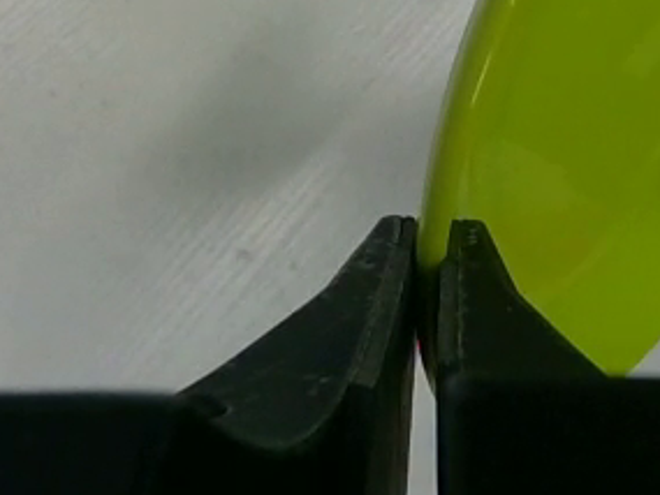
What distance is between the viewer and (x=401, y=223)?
5.60 inches

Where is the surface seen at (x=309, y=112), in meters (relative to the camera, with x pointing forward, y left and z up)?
(0.345, 0.008, 0.052)

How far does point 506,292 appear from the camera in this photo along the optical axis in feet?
0.35

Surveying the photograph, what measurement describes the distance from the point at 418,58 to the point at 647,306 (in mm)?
174

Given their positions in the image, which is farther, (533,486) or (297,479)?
(297,479)

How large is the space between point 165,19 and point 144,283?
9.3 centimetres

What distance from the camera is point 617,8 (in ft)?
0.58

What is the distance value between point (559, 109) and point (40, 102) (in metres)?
0.20

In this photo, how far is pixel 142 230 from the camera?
0.33m

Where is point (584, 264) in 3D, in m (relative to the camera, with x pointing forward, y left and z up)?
(0.204, -0.058, -0.004)

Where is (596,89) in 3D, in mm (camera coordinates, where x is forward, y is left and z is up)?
(185, -56, 34)

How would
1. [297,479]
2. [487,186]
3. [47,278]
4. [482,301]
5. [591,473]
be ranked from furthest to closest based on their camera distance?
1. [47,278]
2. [487,186]
3. [482,301]
4. [297,479]
5. [591,473]

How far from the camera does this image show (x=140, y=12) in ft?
1.04

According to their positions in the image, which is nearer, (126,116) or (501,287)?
(501,287)

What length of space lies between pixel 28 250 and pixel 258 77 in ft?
0.32

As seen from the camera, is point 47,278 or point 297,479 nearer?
point 297,479

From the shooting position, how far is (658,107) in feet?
0.66

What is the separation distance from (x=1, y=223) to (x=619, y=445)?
0.30 meters

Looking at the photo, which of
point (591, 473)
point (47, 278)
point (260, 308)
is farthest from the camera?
point (260, 308)

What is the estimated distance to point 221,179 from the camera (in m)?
0.34

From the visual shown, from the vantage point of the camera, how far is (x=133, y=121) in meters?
0.32

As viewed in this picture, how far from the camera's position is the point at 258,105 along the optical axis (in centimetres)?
33.8

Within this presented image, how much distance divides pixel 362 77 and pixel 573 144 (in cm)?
17.3
